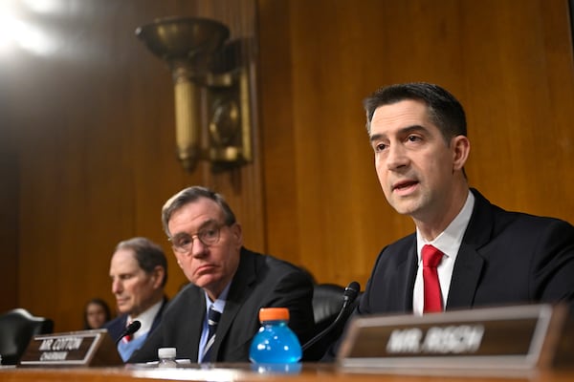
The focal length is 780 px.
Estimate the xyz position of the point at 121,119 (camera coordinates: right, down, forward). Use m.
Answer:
(-1.37, -0.59, 6.45)

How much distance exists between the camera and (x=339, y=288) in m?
2.95

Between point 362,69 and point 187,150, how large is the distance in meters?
1.28

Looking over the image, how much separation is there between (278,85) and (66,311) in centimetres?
354

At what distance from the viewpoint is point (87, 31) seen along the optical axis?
7.09 m

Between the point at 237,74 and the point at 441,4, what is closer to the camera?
the point at 441,4

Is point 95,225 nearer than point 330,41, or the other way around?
point 330,41

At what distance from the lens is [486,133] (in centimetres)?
366

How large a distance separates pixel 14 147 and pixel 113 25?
2.30m

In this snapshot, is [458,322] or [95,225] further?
[95,225]

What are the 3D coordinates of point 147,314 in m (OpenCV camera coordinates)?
(-0.72, 0.64, 4.05)

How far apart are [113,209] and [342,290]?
4.00m

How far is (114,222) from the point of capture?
6512mm

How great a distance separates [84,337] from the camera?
1890 millimetres

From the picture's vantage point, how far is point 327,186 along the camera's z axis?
14.7ft

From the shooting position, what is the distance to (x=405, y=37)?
13.5 feet

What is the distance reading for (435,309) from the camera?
2.11m

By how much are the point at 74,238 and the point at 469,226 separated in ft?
18.2

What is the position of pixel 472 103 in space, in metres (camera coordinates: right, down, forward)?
(0.89, -0.42, 3.75)

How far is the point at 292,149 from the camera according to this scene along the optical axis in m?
4.70

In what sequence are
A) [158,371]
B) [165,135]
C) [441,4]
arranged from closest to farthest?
1. [158,371]
2. [441,4]
3. [165,135]

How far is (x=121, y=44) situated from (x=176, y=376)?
554 centimetres

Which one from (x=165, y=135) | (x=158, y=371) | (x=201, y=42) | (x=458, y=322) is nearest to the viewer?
(x=458, y=322)
